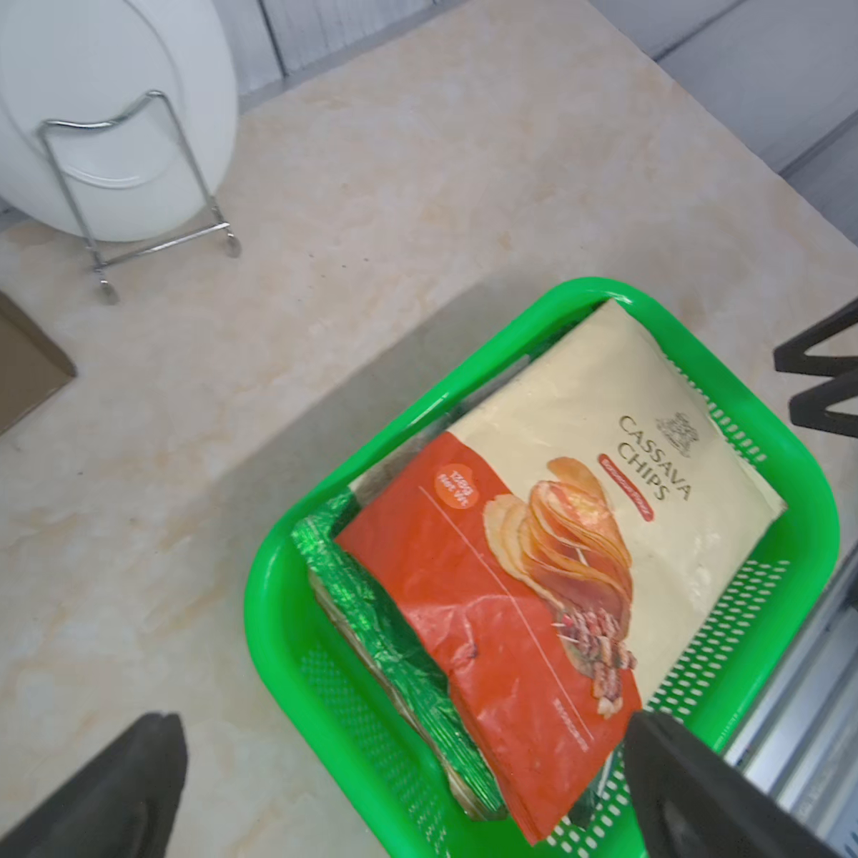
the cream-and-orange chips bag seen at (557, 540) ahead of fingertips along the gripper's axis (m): 0.172
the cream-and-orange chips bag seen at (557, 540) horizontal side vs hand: right
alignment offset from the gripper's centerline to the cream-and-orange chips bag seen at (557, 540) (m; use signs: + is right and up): (0.101, -0.086)
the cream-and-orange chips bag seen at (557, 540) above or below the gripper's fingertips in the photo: above
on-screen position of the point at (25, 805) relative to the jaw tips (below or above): below
